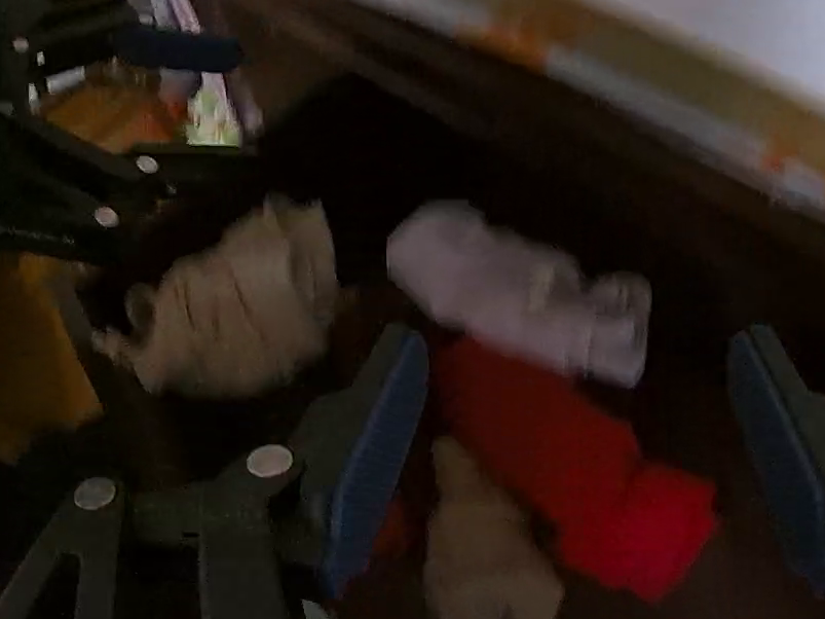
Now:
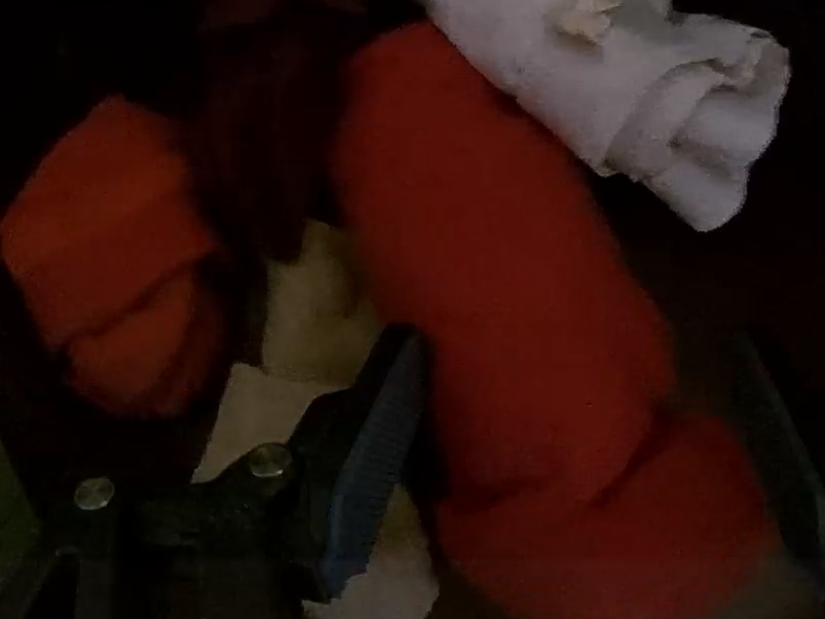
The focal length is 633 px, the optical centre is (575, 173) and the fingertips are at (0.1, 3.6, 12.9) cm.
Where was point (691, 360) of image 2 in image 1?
[653, 447]
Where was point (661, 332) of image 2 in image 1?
[629, 435]
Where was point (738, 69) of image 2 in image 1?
[617, 304]
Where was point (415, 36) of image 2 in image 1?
[464, 340]
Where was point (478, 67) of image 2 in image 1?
[496, 352]
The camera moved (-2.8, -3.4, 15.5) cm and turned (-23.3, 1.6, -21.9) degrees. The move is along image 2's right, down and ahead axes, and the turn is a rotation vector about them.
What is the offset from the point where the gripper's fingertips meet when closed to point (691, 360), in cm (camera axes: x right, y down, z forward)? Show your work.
Match in image 1: (653, 447)
Lens distortion: too large to triangulate
Depth by eye ≈ 15.3 cm
Right of the camera ≈ 2.9 cm
Down from the camera ≈ 4.7 cm
Offset = (right, down, depth) - fingertips = (2.9, 4.7, 15.3) - (0.1, 3.6, 12.9) = (2.8, 1.1, 2.4) cm
Between the fingers? no
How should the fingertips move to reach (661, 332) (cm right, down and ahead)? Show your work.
Match in image 1: (629, 435)
Lens distortion: too large to triangulate
Depth by eye ≈ 12.9 cm
Right of the camera = (x - centre x) × depth / focal length = (661 - 575) × 12.9 / 633 = 1.8 cm
Down from the camera = (y - centre y) × depth / focal length = (332 - 173) × 12.9 / 633 = 3.2 cm
Offset = (right, down, depth) - fingertips = (1.8, 3.2, 12.9) - (0.1, 3.6, 12.9) = (1.7, -0.4, 0.0) cm
Between the fingers? yes
